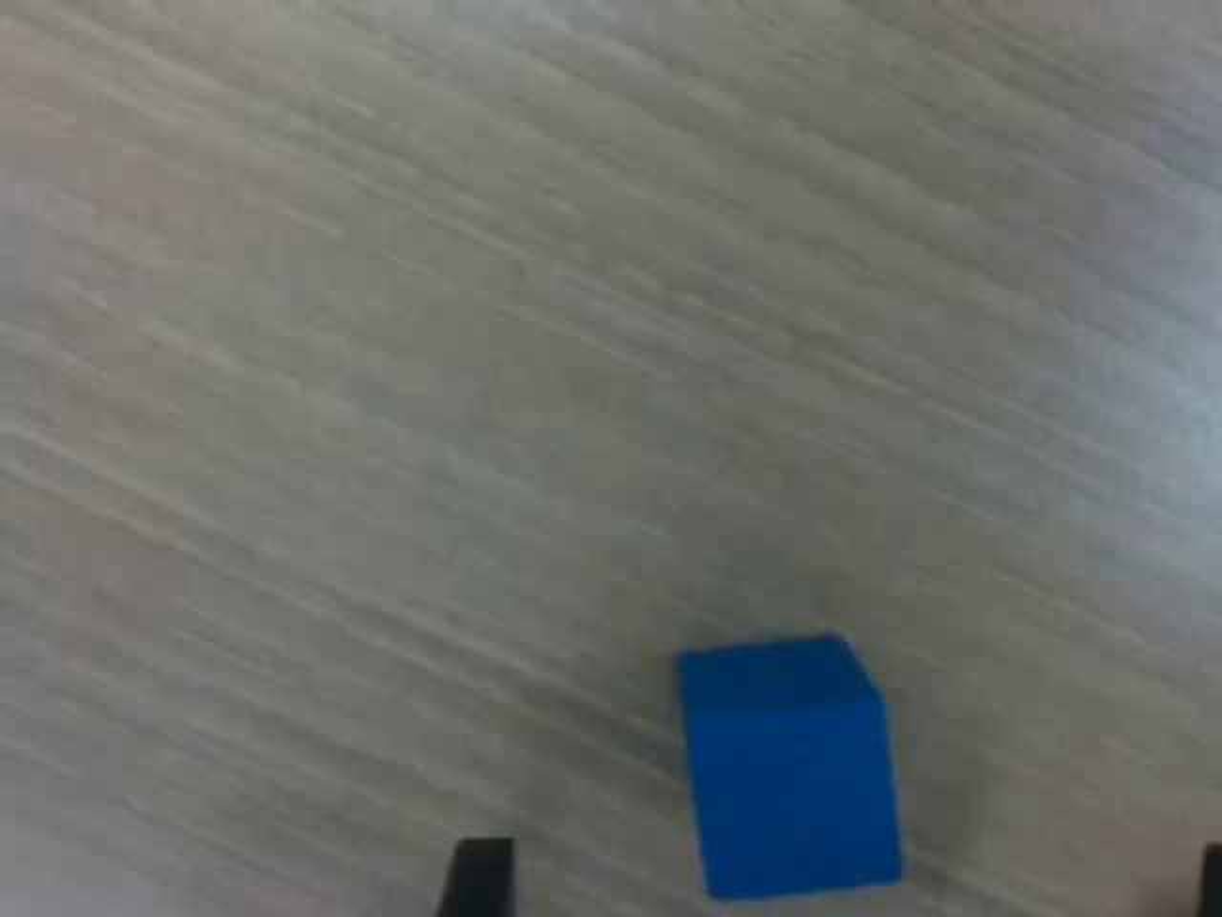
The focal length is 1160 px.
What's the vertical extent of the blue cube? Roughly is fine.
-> 1 inch
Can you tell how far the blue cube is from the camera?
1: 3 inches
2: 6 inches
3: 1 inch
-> 2
